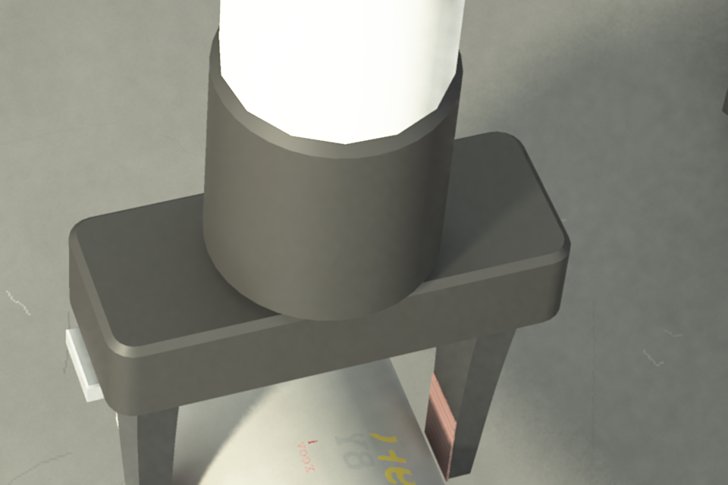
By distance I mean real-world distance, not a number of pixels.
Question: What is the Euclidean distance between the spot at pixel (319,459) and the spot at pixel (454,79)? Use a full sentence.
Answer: From the spot at pixel (319,459) to the spot at pixel (454,79) it is 0.135 metres.

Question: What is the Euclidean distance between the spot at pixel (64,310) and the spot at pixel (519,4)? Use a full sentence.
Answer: From the spot at pixel (64,310) to the spot at pixel (519,4) it is 0.179 metres.

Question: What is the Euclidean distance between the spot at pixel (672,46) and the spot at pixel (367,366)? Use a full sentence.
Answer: From the spot at pixel (672,46) to the spot at pixel (367,366) it is 0.241 metres.

